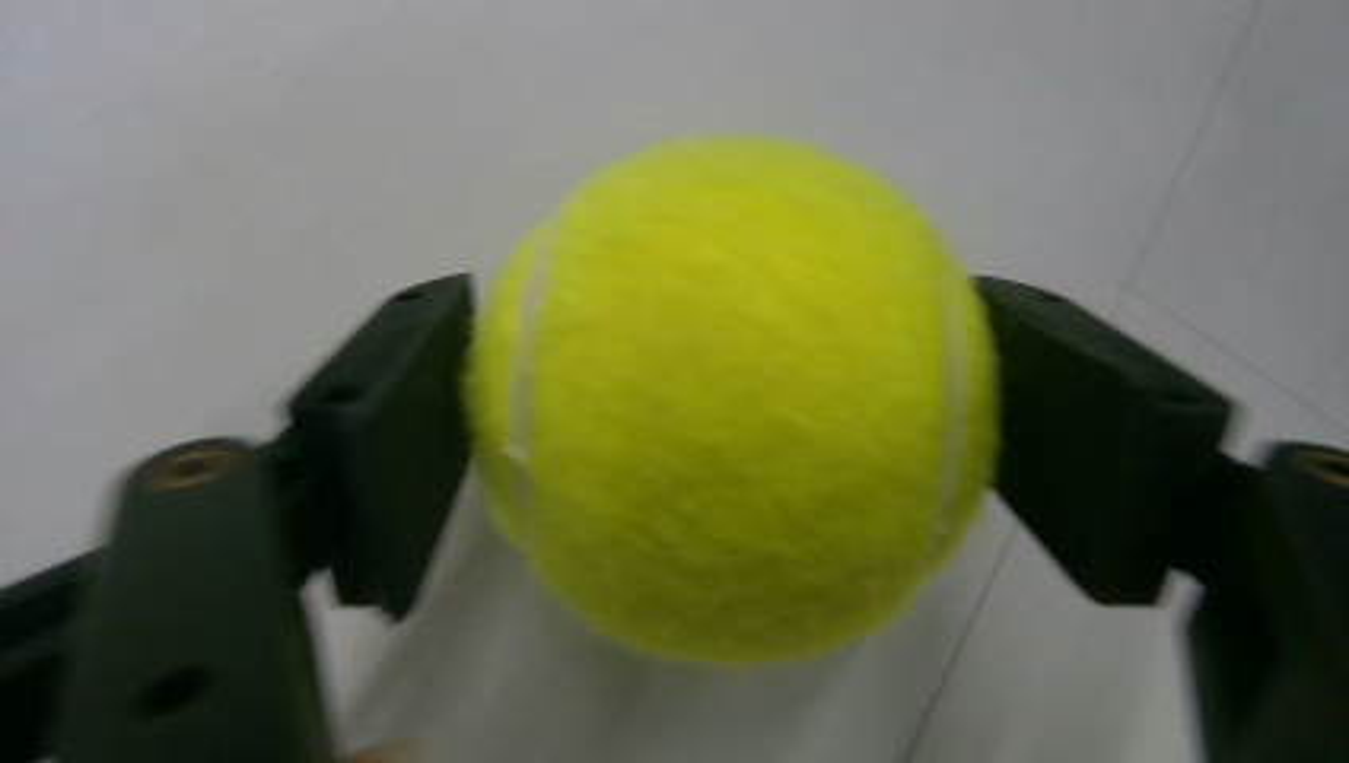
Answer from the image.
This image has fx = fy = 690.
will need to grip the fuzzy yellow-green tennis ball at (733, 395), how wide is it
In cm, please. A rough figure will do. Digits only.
6

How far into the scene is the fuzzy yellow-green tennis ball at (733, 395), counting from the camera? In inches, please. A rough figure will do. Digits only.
3

